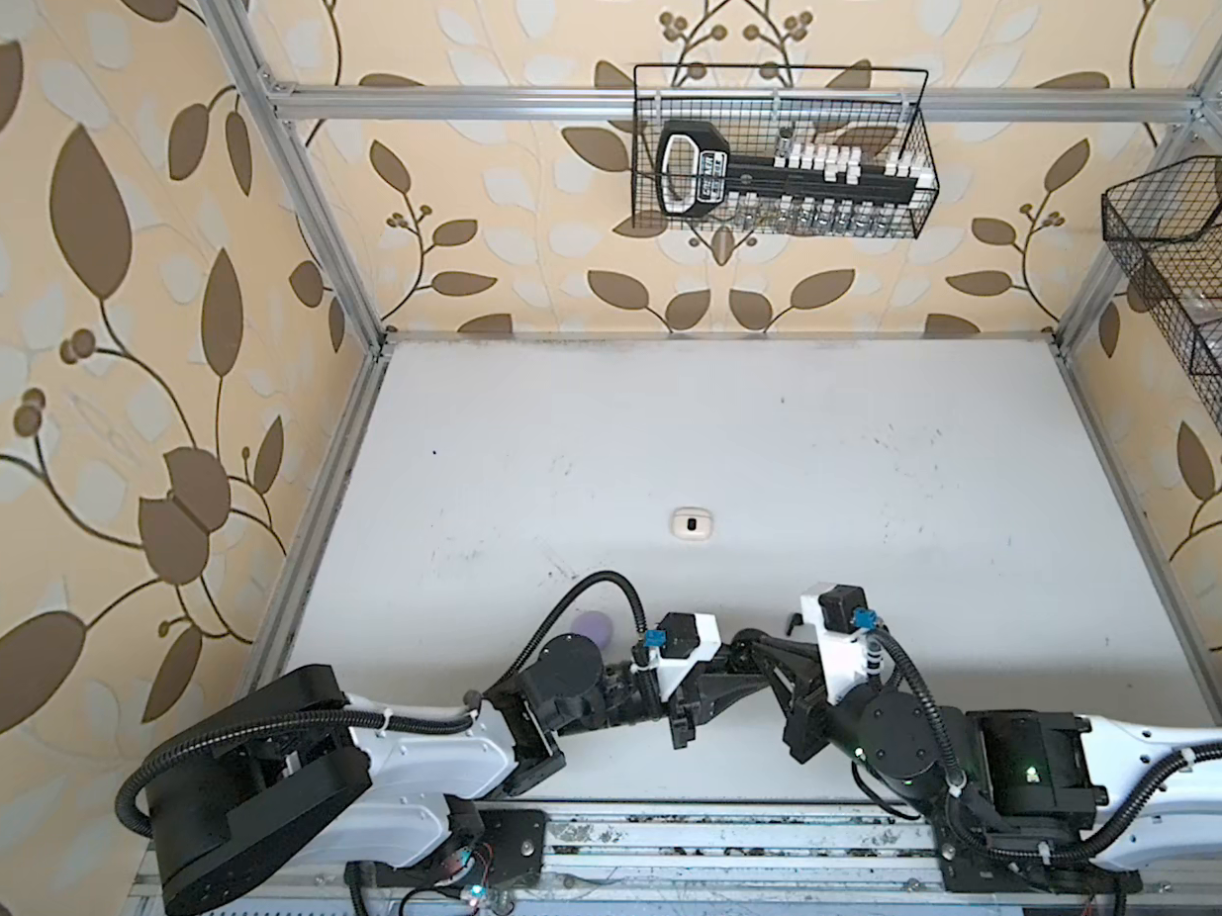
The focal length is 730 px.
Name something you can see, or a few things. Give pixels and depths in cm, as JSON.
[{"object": "black tool with white parts", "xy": [697, 176], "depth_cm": 85.7}]
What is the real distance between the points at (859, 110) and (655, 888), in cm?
91.8
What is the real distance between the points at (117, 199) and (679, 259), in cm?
70.0
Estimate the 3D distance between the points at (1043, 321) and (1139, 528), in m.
0.379
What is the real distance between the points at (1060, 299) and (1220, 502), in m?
0.407
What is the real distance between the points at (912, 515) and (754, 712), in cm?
42.9
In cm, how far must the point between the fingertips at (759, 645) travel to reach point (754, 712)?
6.9
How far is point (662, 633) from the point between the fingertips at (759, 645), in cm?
11.8
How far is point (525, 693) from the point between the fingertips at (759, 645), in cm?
22.1
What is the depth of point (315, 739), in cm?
48.9
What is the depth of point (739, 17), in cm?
86.2
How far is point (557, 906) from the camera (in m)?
0.724
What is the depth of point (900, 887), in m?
0.737
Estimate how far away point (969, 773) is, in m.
0.493
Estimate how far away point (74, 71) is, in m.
0.671
